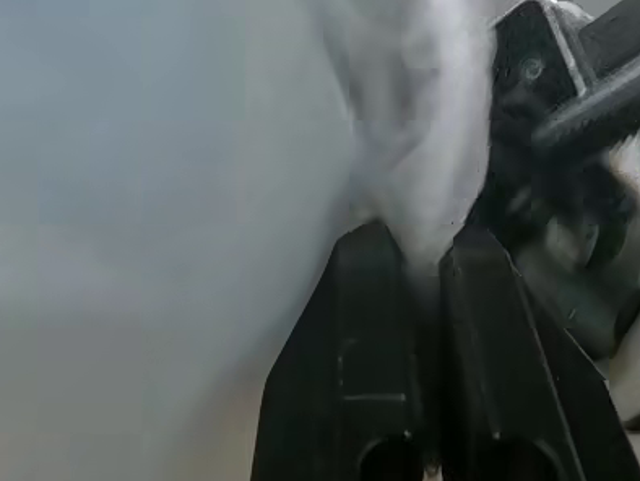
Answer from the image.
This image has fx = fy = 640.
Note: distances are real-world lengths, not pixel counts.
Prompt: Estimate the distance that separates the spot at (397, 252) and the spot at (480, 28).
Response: approximately 3.1 centimeters

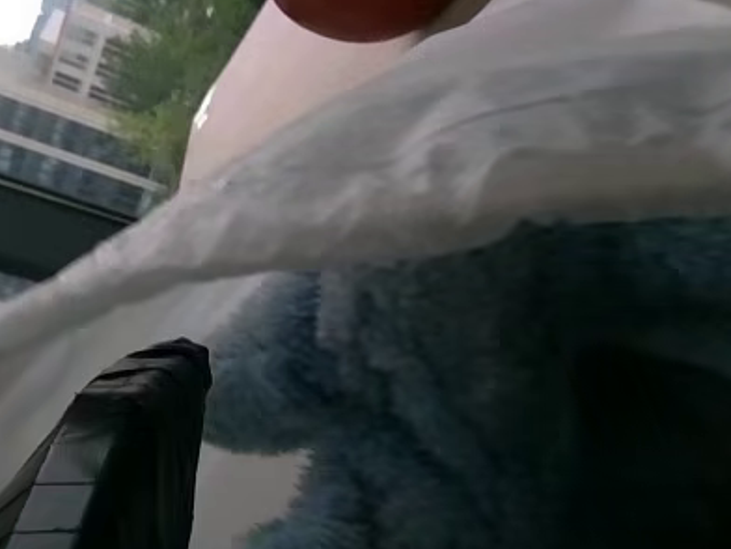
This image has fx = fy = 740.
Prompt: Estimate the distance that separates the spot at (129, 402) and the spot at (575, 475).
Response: approximately 5.2 centimeters

